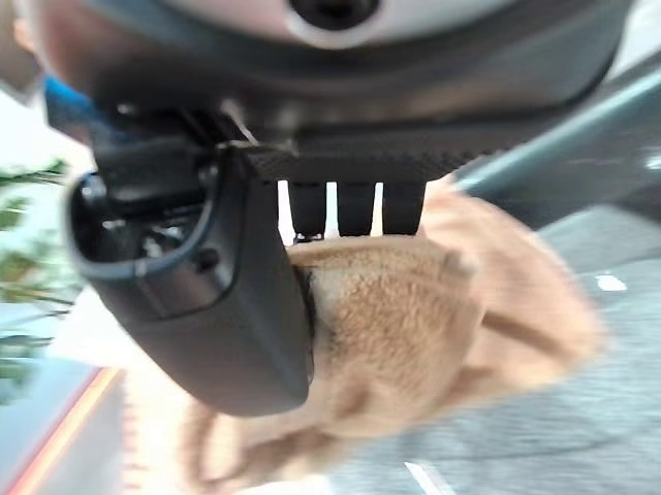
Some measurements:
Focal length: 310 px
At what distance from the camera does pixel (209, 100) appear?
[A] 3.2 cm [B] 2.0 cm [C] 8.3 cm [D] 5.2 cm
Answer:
[D] 5.2 cm
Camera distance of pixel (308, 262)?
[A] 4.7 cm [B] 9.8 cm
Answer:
[B] 9.8 cm
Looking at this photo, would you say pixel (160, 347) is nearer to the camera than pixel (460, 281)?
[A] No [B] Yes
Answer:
[B] Yes
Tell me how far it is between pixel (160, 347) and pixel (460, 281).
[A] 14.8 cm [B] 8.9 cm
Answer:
[B] 8.9 cm
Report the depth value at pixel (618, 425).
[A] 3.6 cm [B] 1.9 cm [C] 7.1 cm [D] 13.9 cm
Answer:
[D] 13.9 cm
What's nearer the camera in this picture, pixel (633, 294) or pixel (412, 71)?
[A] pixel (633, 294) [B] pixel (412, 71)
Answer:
[B] pixel (412, 71)
